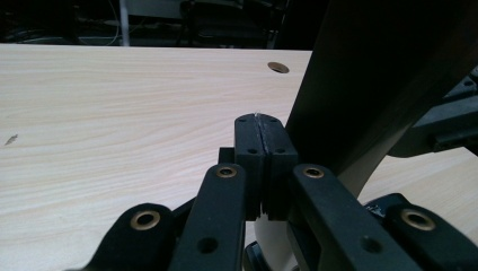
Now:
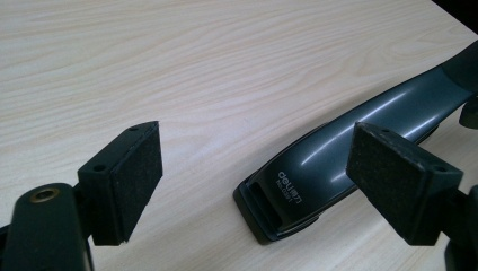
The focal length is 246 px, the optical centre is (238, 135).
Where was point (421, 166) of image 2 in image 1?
on the gripper
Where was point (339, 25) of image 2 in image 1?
hidden
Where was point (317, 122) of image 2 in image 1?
hidden
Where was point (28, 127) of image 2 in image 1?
[92, 185]
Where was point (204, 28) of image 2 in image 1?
[228, 121]
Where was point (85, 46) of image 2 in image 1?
[139, 128]
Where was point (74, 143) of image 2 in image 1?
[123, 202]
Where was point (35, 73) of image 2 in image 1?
[102, 146]
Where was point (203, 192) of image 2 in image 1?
hidden
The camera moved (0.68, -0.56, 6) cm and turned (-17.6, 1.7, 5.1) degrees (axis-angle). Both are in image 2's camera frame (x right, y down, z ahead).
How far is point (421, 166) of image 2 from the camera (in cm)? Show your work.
Match in image 1: it moves with the camera, so can't triangulate
Estimated depth ≈ 7.0 cm
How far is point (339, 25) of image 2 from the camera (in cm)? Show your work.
Match in image 1: hidden, so can't triangulate
Estimated depth ≈ 33.9 cm
